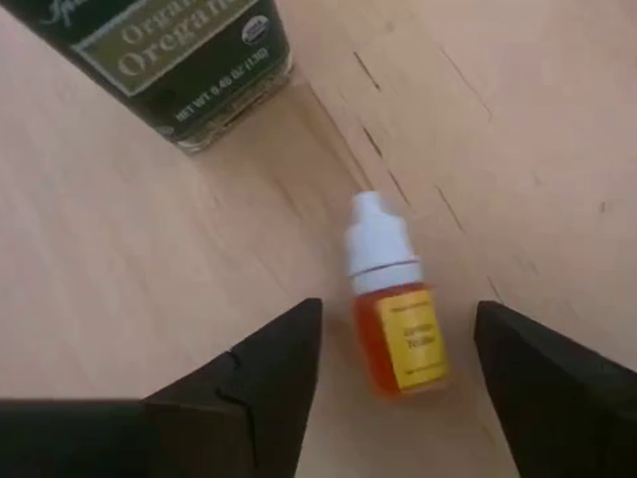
(1) The orange-labelled bottle and the green-lidded jar: which one is farther from the gripper's fingertips?
Solution: green-lidded jar
(2) quick one: does the white cap at pixel (376, 238) move right or left to get to the green-lidded jar?
Solution: left
(3) To get to the white cap at pixel (376, 238), what vertical direction in the photo does the green-lidded jar need to move in?
Solution: down
